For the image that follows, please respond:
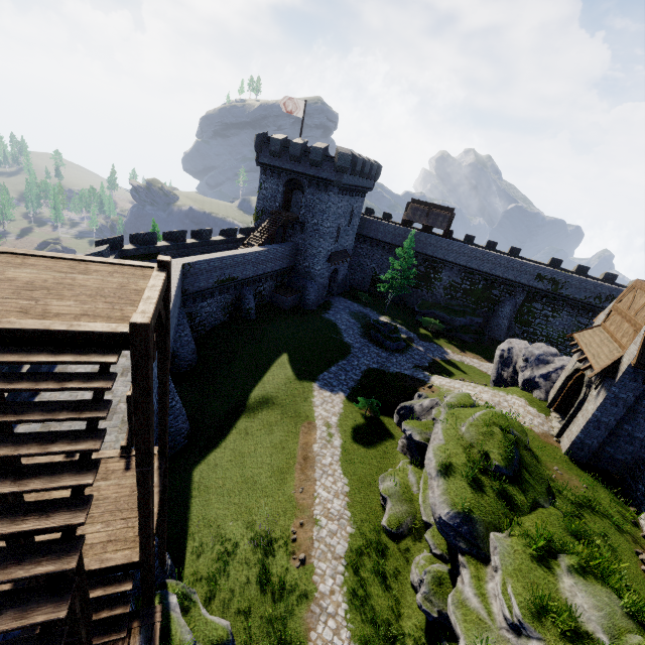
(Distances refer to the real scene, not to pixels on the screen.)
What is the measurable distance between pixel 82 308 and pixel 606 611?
15.1 m

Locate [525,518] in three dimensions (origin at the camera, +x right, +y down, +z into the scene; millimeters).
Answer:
(7881, 7607, 12516)

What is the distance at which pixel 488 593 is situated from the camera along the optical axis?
10.6 m

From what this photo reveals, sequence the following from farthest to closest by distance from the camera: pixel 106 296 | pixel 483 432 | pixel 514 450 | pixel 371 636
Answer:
pixel 483 432, pixel 514 450, pixel 371 636, pixel 106 296

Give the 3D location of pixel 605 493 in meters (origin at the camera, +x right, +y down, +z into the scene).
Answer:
(13.43, 8.11, 15.32)

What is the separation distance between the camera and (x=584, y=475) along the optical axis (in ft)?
52.9

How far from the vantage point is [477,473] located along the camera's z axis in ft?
45.7

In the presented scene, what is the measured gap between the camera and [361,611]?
40.8ft

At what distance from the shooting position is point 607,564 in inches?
424

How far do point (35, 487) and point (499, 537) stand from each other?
45.5 ft

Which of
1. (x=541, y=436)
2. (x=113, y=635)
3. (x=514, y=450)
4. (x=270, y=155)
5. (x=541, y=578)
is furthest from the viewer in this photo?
(x=270, y=155)

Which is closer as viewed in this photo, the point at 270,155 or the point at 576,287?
the point at 270,155

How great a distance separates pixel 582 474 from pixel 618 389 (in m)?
4.62

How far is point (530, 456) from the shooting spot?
15398mm

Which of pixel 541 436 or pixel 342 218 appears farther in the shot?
pixel 342 218

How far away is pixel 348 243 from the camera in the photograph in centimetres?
4275

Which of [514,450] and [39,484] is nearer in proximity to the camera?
[39,484]

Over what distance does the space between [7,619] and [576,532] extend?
16.4 metres

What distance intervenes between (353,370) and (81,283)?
23.5 m

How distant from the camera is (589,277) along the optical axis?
40344mm

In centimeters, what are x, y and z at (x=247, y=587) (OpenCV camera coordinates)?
(-306, 1080, 1316)

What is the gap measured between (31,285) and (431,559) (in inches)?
639

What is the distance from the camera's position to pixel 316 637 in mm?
11578
